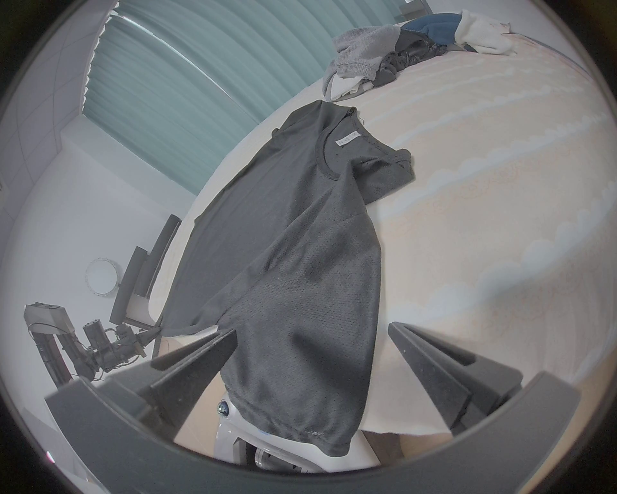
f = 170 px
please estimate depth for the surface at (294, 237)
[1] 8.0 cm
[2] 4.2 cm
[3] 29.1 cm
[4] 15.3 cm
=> 4
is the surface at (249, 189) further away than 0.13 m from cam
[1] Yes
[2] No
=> 1
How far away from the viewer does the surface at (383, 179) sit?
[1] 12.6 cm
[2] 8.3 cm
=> 1
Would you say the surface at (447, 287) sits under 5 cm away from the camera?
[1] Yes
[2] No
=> 2
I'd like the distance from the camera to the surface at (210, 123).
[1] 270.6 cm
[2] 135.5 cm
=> 2
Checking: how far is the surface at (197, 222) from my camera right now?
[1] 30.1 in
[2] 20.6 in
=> 2
